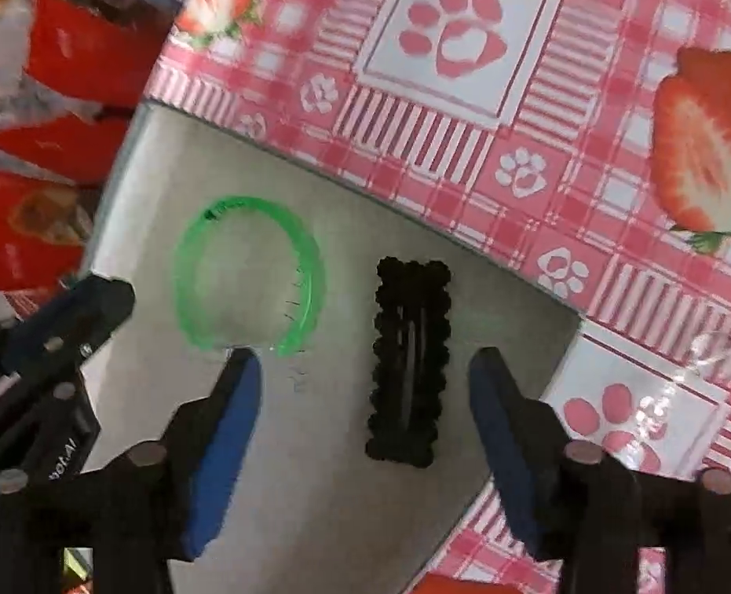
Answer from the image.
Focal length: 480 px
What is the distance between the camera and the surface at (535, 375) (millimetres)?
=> 165 millimetres
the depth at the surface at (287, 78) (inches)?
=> 8.3 inches
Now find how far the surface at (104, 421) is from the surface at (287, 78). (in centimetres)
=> 23.1 centimetres
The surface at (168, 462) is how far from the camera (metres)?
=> 0.079 metres
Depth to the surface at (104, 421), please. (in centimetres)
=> 26.7 centimetres
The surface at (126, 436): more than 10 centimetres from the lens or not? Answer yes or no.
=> yes
